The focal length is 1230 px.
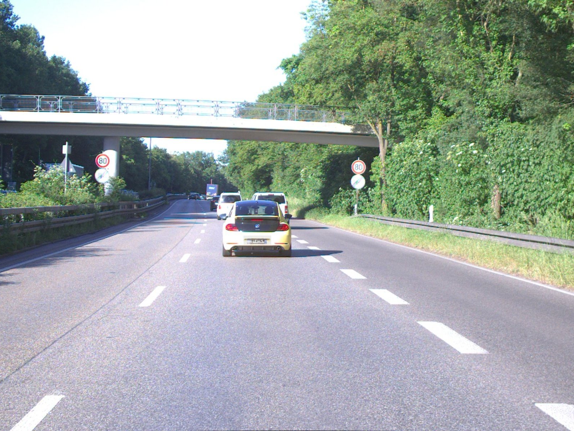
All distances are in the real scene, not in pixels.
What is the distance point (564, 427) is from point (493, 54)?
34.4 meters

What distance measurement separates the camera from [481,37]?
4170 centimetres

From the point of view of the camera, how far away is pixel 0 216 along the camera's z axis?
104 ft

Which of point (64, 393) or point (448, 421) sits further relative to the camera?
point (64, 393)

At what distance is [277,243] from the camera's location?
30.6 meters

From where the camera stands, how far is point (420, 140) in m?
62.7

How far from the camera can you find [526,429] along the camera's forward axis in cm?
836

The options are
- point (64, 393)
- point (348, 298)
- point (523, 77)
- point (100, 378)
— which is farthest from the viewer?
point (523, 77)

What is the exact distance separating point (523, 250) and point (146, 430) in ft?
64.2

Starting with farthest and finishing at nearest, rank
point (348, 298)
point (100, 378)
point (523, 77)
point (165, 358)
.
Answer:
point (523, 77) > point (348, 298) > point (165, 358) > point (100, 378)

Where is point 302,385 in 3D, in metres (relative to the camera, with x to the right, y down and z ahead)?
(0.13, 1.42, 10.34)

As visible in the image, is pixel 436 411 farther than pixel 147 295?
No

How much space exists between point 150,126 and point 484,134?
33.1 meters

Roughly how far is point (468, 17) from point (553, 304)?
79.0ft

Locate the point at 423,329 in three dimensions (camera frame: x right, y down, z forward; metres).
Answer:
(1.66, 1.37, 14.92)

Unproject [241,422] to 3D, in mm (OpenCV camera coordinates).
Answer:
(-317, 1430, 8563)

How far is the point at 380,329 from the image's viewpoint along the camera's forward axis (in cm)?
1488

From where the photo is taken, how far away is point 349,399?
9.56 meters

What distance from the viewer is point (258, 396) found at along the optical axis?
9729 mm

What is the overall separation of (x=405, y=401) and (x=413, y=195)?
4711 cm

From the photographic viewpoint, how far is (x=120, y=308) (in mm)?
17462

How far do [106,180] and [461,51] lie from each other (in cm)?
2343
